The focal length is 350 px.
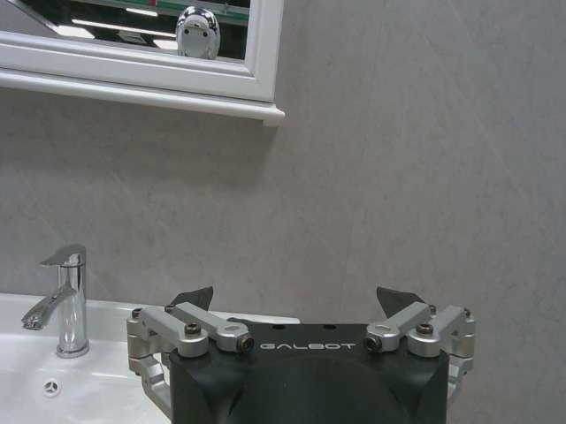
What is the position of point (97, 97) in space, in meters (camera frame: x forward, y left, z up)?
(0.511, 0.268, 0.174)

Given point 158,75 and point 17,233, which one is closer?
point 158,75

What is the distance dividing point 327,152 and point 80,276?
481mm

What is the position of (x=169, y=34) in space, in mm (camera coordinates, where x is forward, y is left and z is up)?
(532, 168, 280)

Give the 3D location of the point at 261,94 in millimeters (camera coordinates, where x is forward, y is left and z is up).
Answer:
(515, 24, 179)

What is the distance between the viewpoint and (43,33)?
0.519 metres

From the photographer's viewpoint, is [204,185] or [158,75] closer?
[158,75]

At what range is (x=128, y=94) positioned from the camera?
0.499 metres

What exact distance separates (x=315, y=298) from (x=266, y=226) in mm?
176

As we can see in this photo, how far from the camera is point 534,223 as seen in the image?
697 millimetres

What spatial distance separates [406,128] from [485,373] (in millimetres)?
557

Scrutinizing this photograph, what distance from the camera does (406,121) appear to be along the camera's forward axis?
649 millimetres

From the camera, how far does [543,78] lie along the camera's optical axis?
0.655 m

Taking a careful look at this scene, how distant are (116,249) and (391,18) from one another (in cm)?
66.3

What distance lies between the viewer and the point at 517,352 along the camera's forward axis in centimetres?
73.6

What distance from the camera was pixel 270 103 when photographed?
0.524m

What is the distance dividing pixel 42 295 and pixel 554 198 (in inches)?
40.58

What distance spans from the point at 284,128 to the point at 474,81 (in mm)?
374

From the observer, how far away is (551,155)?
2.226 feet

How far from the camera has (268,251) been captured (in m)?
0.668
